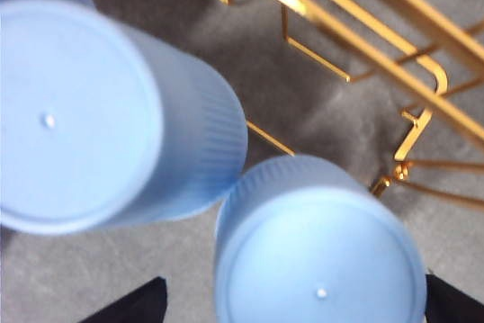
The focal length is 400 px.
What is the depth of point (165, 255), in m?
0.255
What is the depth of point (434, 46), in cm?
15.3
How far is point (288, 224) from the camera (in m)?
0.101
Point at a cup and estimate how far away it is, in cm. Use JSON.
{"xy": [320, 281], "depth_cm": 10.4}
